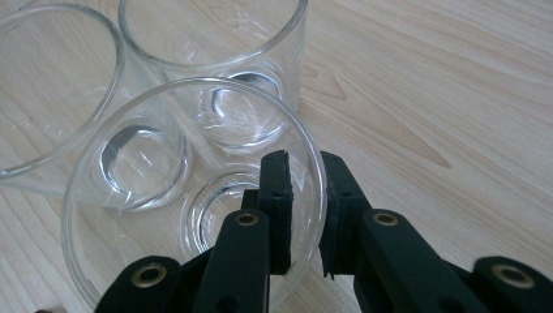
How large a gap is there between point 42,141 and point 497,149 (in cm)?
28.6

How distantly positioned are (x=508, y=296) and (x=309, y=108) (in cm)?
14.2

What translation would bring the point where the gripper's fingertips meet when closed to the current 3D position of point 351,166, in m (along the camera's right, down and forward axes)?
(0.035, -0.001, 0.051)

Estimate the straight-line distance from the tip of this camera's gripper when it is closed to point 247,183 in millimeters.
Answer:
53

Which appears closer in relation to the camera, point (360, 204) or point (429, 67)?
point (360, 204)

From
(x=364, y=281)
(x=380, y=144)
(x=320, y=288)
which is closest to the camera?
(x=364, y=281)

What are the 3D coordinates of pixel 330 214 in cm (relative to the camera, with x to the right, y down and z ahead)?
(1.6, 1.6, 8.0)

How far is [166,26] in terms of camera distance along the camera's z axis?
21.0 cm

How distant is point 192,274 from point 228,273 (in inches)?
0.52

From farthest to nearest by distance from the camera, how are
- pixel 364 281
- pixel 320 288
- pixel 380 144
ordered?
pixel 380 144 → pixel 320 288 → pixel 364 281

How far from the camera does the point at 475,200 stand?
0.150 m

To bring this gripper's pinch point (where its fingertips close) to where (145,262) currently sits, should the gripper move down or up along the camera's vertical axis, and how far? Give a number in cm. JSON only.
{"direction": "down", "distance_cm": 1.7}

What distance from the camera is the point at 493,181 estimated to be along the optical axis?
0.501ft

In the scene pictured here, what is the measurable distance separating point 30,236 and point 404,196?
0.217m

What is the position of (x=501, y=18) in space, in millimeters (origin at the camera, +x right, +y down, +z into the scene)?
(154, -94, 192)

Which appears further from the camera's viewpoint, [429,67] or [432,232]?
[429,67]

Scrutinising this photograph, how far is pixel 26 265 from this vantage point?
16.0 centimetres

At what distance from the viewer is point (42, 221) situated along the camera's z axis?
16.9 centimetres

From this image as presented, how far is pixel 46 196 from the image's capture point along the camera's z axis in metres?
0.175

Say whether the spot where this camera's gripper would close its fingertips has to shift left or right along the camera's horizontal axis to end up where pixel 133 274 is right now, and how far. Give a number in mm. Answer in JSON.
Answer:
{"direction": "left", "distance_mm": 38}

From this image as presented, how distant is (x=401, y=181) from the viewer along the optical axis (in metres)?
0.158

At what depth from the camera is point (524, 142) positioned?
0.522 feet

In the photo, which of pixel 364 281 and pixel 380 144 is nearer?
pixel 364 281

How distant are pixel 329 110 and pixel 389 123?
3.7cm

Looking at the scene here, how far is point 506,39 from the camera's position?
0.186 meters

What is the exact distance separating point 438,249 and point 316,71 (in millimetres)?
128

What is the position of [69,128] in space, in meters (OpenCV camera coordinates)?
(-0.140, -0.019, 0.191)
